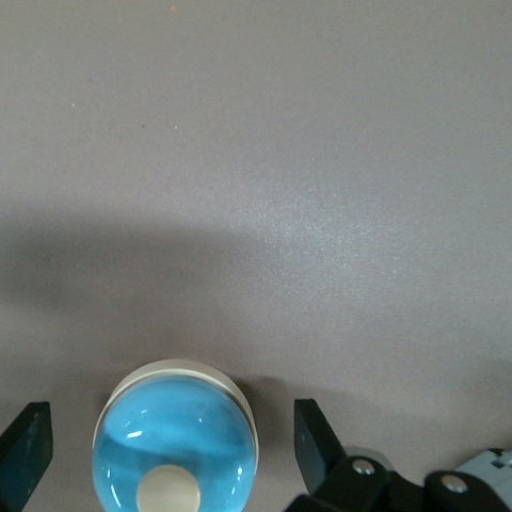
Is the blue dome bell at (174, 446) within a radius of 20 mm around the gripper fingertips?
no
